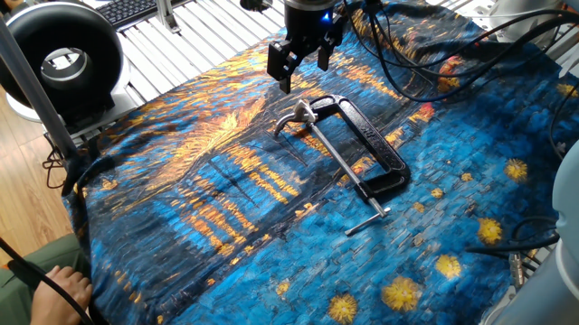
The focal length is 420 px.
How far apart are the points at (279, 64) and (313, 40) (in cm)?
7.4
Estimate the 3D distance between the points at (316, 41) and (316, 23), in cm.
6.4
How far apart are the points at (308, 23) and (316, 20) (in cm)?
1.2
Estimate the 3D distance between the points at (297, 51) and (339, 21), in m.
0.093
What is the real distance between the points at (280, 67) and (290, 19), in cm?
7.5
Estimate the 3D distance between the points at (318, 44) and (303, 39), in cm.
4.4
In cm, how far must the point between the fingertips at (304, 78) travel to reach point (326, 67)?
4.5
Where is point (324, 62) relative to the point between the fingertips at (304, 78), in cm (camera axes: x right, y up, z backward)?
3.6, 3.0, -0.2
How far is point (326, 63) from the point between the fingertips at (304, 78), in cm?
4.8
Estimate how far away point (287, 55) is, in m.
0.684
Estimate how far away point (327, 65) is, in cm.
75.2
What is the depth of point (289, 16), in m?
0.632
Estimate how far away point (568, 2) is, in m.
0.369
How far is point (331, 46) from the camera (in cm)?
73.2
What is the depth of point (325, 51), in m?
0.737
